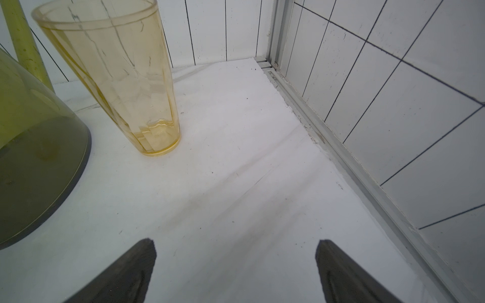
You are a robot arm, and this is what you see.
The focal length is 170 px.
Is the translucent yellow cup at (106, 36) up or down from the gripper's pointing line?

Up.

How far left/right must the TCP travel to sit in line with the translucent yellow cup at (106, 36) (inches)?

Left: 3.6 inches.

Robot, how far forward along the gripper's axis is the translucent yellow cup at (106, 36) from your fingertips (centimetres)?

Roughly 7.4 centimetres.

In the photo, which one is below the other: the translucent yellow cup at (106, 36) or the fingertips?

The fingertips.

